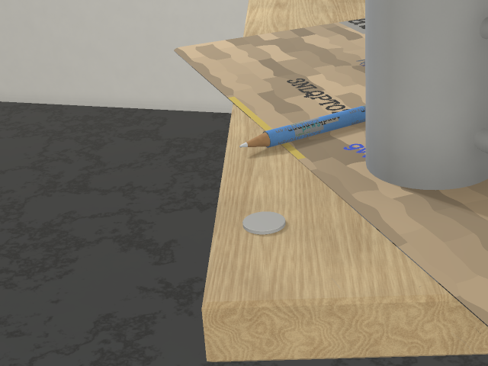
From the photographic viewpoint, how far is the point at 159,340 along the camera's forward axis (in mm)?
1947

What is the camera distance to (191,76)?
10.822 ft

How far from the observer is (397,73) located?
1.335 feet

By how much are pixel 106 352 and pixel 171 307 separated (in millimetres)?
217

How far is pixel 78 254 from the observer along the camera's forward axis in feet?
7.695

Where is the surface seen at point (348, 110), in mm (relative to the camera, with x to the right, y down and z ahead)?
(62, -43, 507)

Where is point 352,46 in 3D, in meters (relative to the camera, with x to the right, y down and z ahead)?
(0.085, -0.106, 0.666)

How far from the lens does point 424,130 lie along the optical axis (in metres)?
0.411

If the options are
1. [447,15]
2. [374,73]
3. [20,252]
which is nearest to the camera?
[447,15]

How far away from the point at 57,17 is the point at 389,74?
10.266 ft

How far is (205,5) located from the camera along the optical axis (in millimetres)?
3160

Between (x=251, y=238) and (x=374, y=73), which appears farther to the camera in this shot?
(x=374, y=73)

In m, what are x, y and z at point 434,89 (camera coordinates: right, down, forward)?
(0.089, -0.044, 0.402)

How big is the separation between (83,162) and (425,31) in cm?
263.2

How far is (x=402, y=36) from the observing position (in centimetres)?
39.8

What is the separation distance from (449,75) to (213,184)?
7.610 feet

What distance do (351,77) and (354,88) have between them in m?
0.024

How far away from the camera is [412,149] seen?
1.371 ft

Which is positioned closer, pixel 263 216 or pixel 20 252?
pixel 263 216

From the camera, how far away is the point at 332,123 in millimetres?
499

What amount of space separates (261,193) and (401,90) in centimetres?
8.7

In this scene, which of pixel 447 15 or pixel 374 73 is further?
pixel 374 73

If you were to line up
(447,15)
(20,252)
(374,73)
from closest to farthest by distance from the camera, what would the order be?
1. (447,15)
2. (374,73)
3. (20,252)
